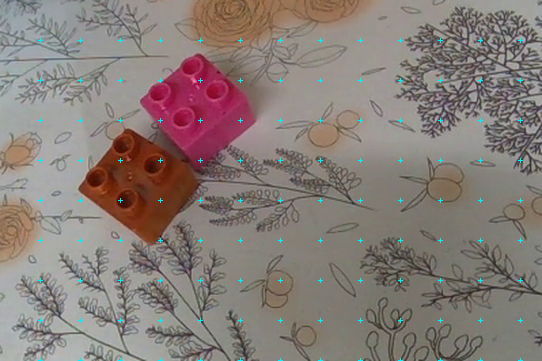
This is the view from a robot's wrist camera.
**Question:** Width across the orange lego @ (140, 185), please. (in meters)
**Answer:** 0.04 metres, roughly.

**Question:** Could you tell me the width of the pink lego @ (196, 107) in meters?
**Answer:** Just about 0.03 metres.

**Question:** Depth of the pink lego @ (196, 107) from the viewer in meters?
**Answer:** The depth is 0.20 metres.

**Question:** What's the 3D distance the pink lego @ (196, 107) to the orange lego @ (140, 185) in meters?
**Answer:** approx 0.04 metres

